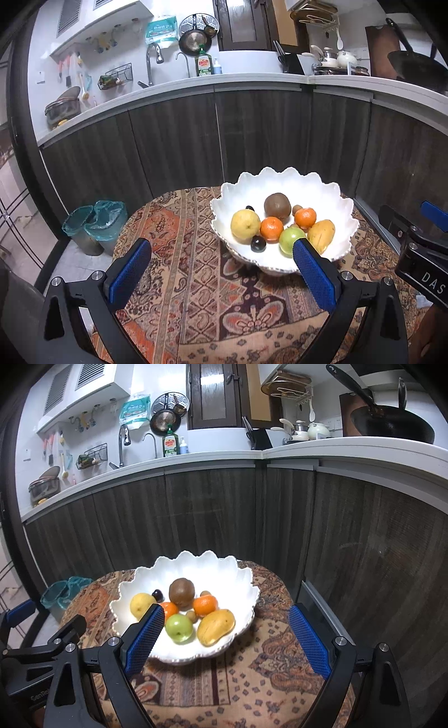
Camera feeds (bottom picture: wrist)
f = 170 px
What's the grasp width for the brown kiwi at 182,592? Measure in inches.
That'd be about 2.1 inches.

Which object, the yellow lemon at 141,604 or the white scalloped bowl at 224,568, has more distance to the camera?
The white scalloped bowl is the farther one.

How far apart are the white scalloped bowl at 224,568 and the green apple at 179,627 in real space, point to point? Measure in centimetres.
About 17.7 centimetres.

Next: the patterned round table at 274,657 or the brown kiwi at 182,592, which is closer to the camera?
The patterned round table is closest.

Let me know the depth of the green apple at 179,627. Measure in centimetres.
Around 25.4 centimetres.

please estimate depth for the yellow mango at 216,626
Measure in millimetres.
260 millimetres or so.

